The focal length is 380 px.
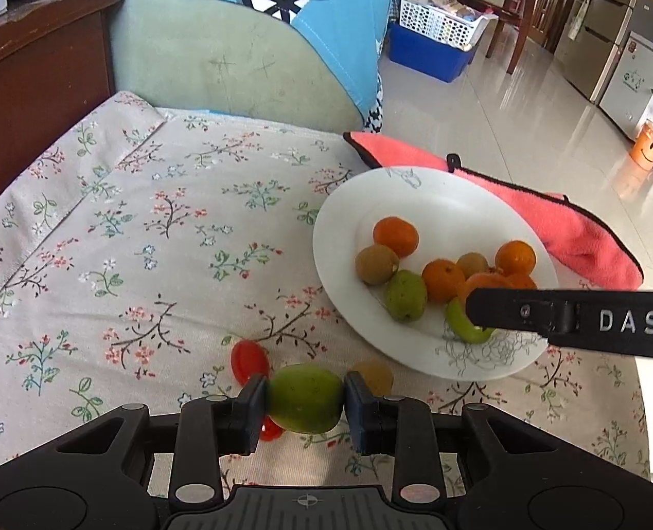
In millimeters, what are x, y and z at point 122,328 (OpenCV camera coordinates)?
(-128, 39, 214)

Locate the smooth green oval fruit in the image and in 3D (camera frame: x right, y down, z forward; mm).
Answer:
[306,400], at (-7, 48, 131)

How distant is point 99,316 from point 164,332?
0.049 meters

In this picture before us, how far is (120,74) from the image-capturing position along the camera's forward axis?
15.13 inches

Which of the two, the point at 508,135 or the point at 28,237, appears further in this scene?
the point at 508,135

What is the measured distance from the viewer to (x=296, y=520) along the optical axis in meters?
0.051

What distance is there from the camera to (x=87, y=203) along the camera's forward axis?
0.948 feet

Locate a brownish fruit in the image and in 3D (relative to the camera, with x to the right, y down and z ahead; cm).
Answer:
(378,377), at (2.8, 6.0, 19.9)

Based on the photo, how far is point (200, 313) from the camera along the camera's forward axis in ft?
0.759

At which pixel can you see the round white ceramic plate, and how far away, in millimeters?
[339,253], 272 millimeters

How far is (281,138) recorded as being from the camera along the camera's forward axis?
398 mm

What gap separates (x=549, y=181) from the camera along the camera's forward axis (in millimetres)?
1146

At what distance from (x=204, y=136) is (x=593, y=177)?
1.557 meters

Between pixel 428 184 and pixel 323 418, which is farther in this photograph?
pixel 428 184

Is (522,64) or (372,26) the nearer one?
(372,26)

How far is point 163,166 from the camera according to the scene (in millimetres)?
337

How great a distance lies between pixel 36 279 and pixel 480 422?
0.294 meters

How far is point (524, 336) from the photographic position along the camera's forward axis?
24.4cm

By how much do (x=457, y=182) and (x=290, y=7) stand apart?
239 mm

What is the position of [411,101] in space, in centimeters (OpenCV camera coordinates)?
(32.2, -62.0, 133.3)

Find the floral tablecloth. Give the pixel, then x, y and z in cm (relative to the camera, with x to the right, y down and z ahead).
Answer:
(103, 243), at (-17.1, -1.9, 26.0)
